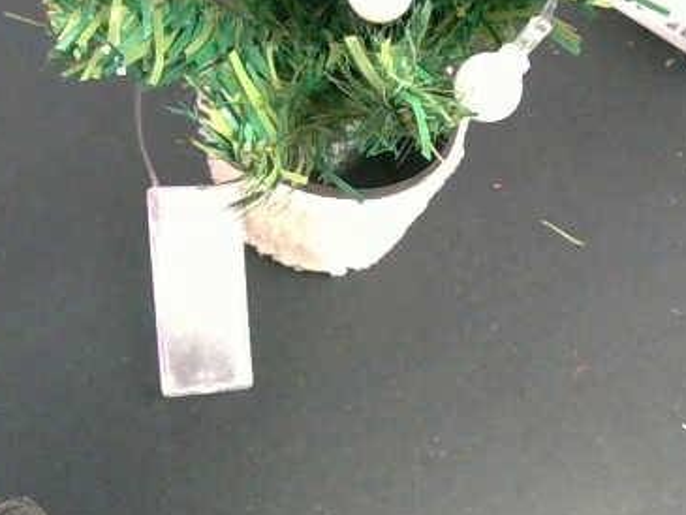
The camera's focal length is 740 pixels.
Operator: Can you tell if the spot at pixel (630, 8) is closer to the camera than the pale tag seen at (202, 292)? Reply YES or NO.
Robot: NO
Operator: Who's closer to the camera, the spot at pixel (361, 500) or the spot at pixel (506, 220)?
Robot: The spot at pixel (361, 500)
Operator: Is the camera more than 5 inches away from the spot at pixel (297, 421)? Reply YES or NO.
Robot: YES
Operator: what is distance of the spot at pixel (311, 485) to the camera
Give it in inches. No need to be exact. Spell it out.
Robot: Eleven inches
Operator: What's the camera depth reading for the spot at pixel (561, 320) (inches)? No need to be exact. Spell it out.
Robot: Thirteen inches
